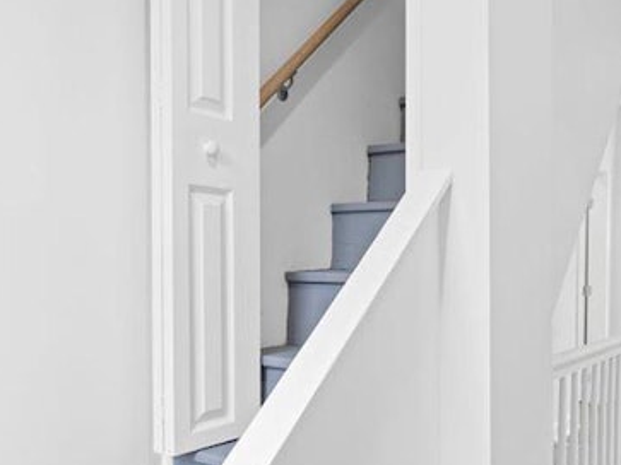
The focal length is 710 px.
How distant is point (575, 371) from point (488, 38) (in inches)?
42.1

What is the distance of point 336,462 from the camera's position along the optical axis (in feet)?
3.55

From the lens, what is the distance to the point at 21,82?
1.64m

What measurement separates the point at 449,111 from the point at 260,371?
1.06 metres

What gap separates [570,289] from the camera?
572cm

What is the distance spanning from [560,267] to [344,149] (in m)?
1.12

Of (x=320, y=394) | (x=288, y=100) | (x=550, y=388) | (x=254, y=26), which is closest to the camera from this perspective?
(x=320, y=394)

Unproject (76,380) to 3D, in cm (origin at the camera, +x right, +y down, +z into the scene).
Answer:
(-59, 37, 173)

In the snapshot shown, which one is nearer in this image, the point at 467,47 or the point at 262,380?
the point at 467,47

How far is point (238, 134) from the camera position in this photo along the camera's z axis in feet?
6.74

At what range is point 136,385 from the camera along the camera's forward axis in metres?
1.87

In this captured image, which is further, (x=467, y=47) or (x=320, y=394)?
(x=467, y=47)

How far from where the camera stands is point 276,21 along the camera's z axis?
2508mm

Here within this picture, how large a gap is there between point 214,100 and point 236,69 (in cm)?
13

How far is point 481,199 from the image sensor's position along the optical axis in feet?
4.47

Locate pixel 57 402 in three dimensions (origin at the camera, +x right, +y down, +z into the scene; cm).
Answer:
(-62, 42, 168)

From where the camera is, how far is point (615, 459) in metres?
2.42

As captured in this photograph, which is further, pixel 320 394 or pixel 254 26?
pixel 254 26

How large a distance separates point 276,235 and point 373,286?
1.27m

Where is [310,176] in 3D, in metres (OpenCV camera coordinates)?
(0.00, -0.20, 2.60)

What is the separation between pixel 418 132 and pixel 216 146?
2.31 feet

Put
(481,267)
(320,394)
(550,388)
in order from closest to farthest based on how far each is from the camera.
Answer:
1. (320,394)
2. (481,267)
3. (550,388)

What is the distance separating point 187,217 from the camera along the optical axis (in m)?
1.87
